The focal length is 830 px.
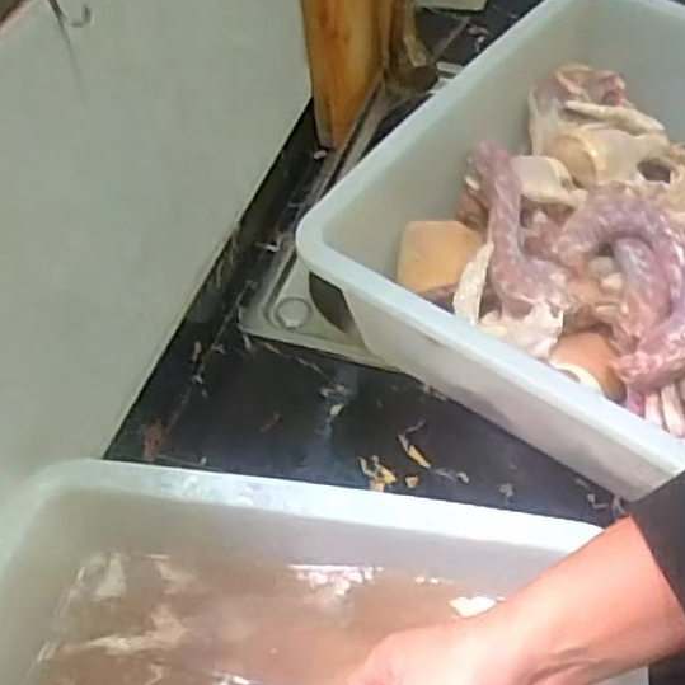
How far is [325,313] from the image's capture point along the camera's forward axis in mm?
799

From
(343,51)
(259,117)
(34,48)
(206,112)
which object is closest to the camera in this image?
(34,48)

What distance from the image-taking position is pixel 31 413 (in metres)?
0.531

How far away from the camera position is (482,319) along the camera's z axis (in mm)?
710

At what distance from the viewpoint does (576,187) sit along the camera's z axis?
2.523 feet

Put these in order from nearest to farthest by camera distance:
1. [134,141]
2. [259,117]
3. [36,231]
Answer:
[36,231] < [134,141] < [259,117]

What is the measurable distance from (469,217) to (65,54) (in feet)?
1.291

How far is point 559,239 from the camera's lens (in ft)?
2.210

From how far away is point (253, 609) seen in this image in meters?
0.546

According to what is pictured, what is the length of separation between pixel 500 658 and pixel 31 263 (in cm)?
34.4

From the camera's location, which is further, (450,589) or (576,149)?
(576,149)

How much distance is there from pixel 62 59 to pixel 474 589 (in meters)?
0.397

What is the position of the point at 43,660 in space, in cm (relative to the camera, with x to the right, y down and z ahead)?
(-17.9, 19.4, 53.9)

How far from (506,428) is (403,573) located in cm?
19.2

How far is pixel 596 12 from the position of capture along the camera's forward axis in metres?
0.793

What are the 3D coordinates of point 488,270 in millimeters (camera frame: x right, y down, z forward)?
(126, -62, 695)

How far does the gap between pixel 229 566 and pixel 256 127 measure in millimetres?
390

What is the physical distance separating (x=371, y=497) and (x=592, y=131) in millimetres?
460

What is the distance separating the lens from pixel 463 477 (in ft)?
2.235

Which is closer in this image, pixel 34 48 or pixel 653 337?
pixel 34 48

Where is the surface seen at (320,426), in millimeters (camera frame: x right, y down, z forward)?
(-15, 72, 721)

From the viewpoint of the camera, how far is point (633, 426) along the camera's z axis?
0.521 m

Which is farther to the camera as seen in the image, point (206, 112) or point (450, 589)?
point (206, 112)
